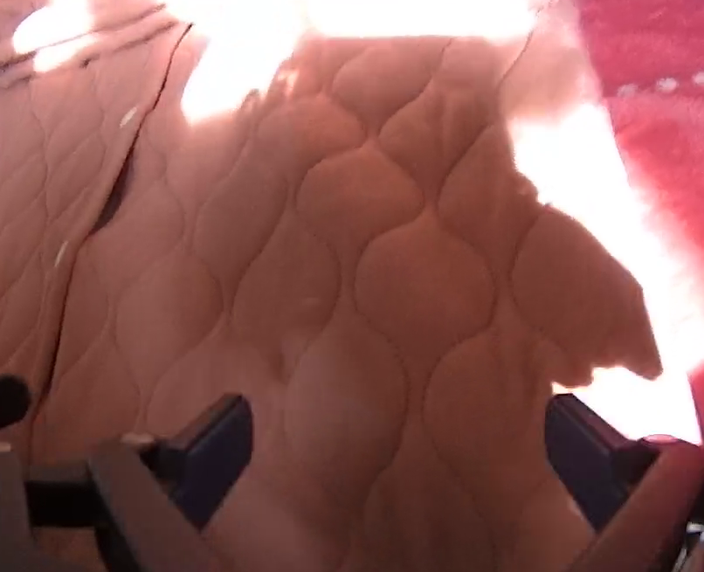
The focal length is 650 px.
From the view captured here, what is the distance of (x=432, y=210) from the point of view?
217 mm

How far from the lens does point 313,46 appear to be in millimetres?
293

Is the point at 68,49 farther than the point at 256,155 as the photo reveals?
Yes

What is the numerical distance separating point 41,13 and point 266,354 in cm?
32.7

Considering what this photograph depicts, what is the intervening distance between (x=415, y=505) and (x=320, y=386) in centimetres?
4.7

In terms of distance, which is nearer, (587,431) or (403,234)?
(587,431)

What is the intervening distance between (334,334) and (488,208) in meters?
0.065

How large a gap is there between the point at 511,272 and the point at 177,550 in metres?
0.148

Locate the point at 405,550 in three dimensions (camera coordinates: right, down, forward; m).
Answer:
(0.013, 0.069, 0.160)

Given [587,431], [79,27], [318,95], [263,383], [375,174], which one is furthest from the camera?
[79,27]

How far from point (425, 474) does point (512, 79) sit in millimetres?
154

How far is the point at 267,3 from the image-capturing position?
32.6cm

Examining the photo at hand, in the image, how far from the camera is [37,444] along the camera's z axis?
223mm

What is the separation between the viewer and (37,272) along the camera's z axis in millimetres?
277

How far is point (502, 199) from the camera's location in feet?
0.686

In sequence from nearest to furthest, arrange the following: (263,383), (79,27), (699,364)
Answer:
(699,364) → (263,383) → (79,27)

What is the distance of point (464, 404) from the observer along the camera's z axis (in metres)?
0.174

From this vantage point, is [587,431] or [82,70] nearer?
[587,431]

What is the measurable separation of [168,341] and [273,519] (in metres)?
0.079

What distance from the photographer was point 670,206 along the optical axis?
0.203m

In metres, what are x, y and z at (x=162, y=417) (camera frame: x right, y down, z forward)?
(-0.063, 0.044, 0.207)

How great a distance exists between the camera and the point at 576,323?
0.178 metres

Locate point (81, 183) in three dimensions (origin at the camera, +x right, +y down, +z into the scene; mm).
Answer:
(-135, -49, 301)
